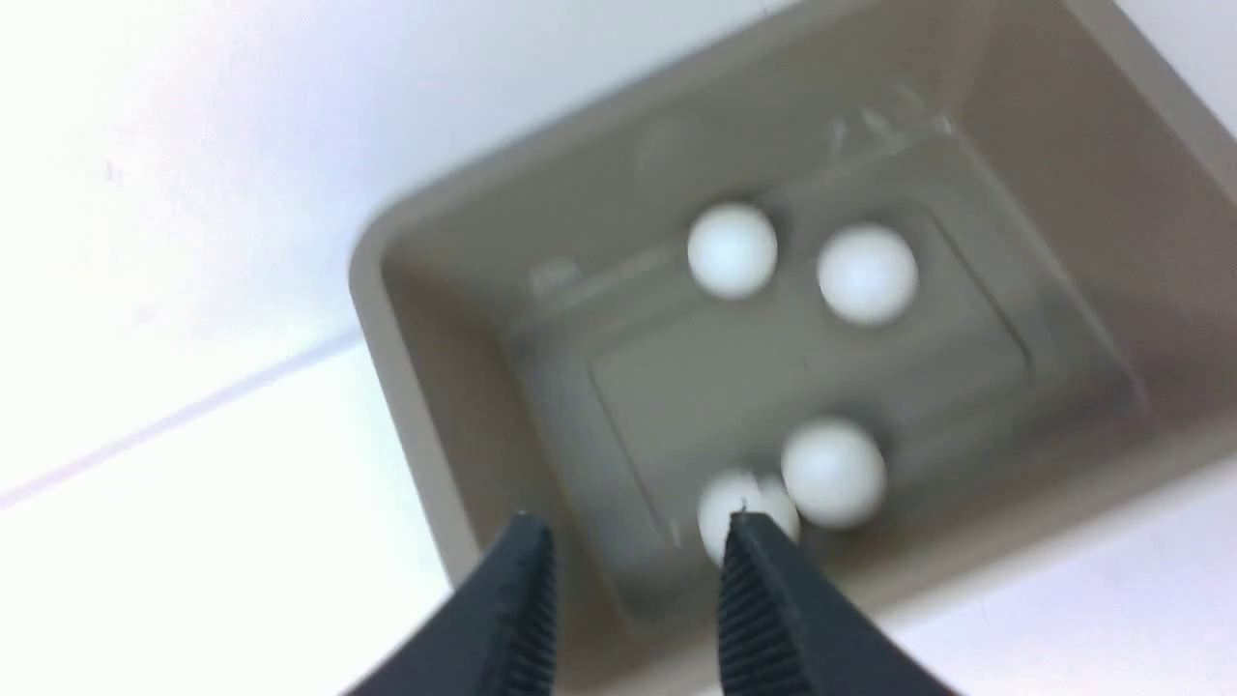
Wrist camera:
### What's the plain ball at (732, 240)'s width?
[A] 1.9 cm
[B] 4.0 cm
B

